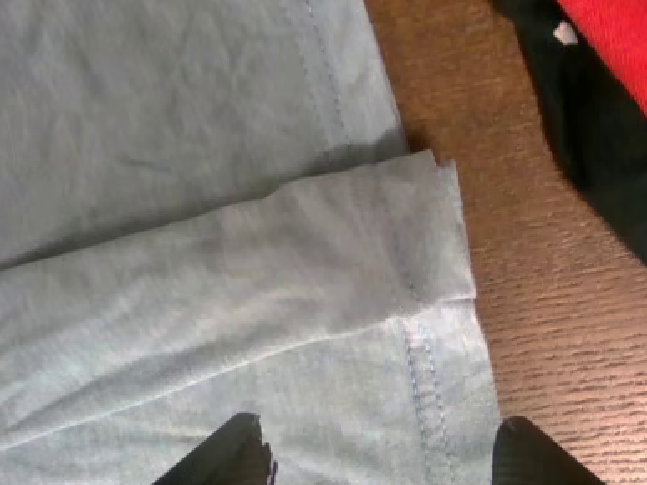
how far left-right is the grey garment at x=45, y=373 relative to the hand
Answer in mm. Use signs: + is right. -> -99
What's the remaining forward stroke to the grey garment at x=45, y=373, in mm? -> 57
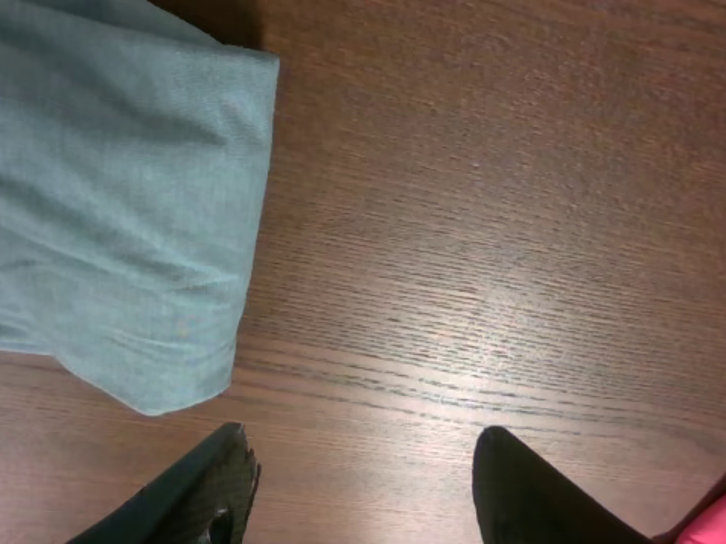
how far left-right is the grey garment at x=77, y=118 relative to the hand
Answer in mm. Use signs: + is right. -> -86
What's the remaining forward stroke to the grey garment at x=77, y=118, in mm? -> 80
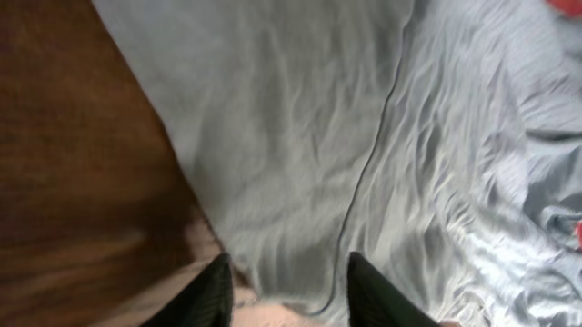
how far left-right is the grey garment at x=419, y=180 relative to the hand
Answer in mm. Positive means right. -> +89
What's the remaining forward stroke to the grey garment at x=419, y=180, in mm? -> 107
